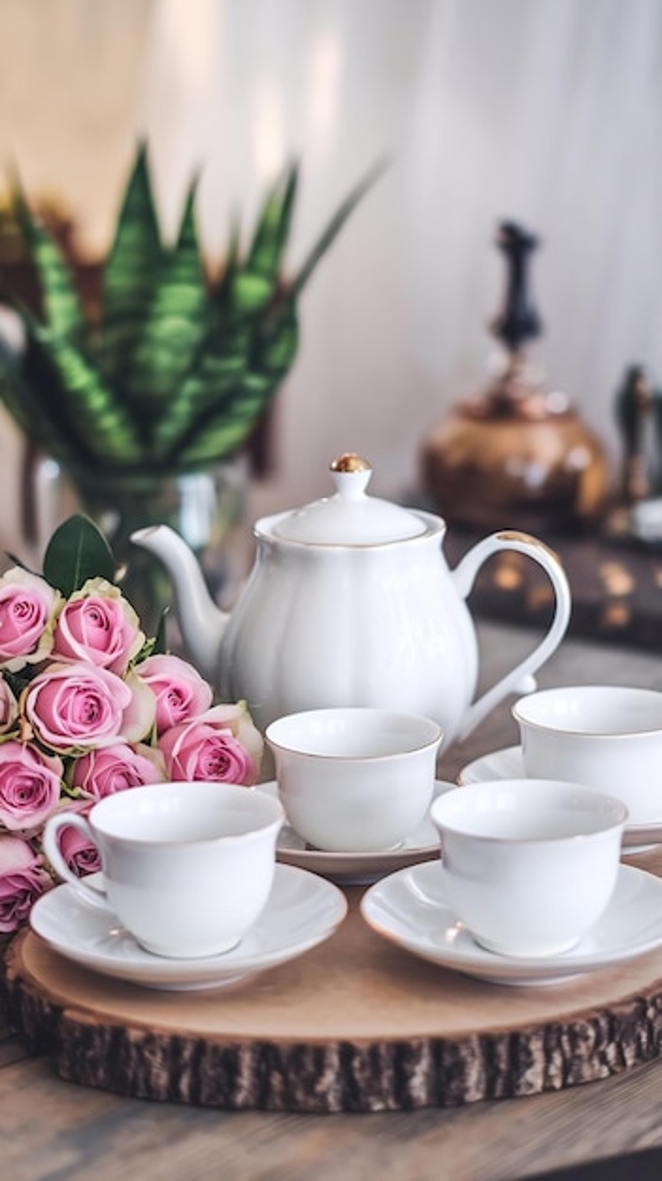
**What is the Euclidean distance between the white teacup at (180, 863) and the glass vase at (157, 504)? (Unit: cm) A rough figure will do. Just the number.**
79

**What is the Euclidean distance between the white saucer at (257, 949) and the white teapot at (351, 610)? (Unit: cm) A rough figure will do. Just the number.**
26

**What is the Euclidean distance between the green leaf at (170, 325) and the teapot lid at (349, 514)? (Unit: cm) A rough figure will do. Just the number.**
53

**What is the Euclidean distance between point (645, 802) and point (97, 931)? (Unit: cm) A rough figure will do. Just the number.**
28

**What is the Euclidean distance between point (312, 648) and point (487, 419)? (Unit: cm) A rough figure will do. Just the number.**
100

